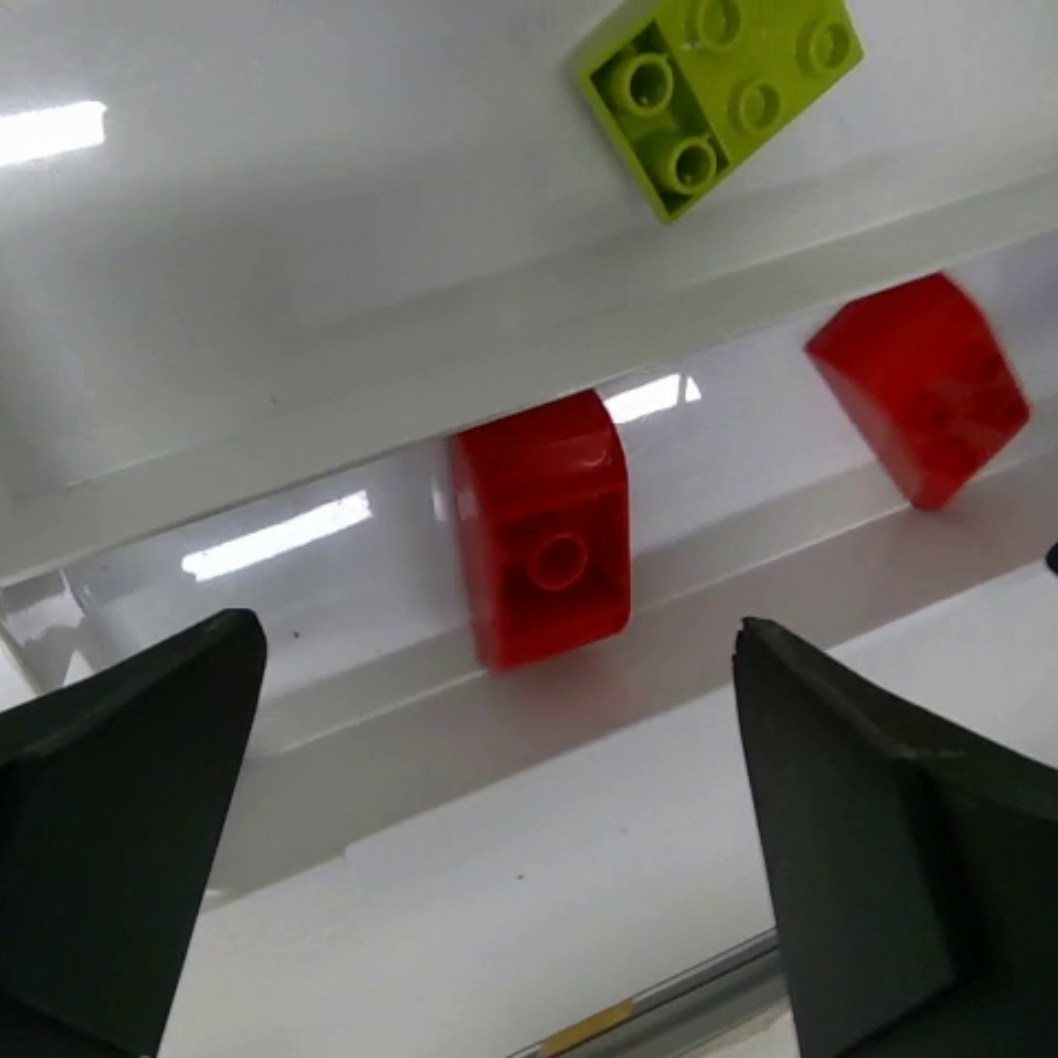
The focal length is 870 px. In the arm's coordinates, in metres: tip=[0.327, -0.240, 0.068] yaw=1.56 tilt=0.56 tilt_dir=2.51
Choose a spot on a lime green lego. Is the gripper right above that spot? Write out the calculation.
Lime green lego: pixel (691, 82)
Going straight down, the gripper lands at: (420, 524)
Offset right in the image ≈ 0.045 m
Offset up in the image ≈ 0.086 m
Image right, in the arm's axes = (cos(yaw), sin(yaw)) = (cos(1.56), sin(1.56)) = (0.011, 1.000)
Image up, in the arm's axes = (-sin(yaw), cos(yaw)) = (-1.000, 0.011)
Move = offset right × image right + offset up × image up = 0.045 × (0.011, 1.000) + 0.086 × (-1.000, 0.011) = (-0.086, 0.046) m
Target = tip + move = (0.327, -0.240) + (-0.086, 0.046) = (0.241, -0.194) m
Length of the move = √((-0.086)² + 0.046²) = 0.098 m
Lined up (within 0.02 m)? 0.098 ≥ 0.02, so no
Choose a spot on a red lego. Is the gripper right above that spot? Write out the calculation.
Red lego: pixel (911, 362)
Going straight down, the gripper lands at: (420, 524)
Offset right in the image ≈ 0.109 m
Offset up in the image ≈ 0.033 m
Image right, in the arm's axes = (cos(yaw), sin(yaw)) = (cos(1.56), sin(1.56)) = (0.011, 1.000)
Image up, in the arm's axes = (-sin(yaw), cos(yaw)) = (-1.000, 0.011)
Move = offset right × image right + offset up × image up = 0.109 × (0.011, 1.000) + 0.033 × (-1.000, 0.011) = (-0.032, 0.109) m
Target = tip + move = (0.327, -0.240) + (-0.032, 0.109) = (0.295, -0.131) m
Length of the move = √((-0.032)² + 0.109²) = 0.114 m
Lined up (within 0.02 m)? 0.114 ≥ 0.02, so no
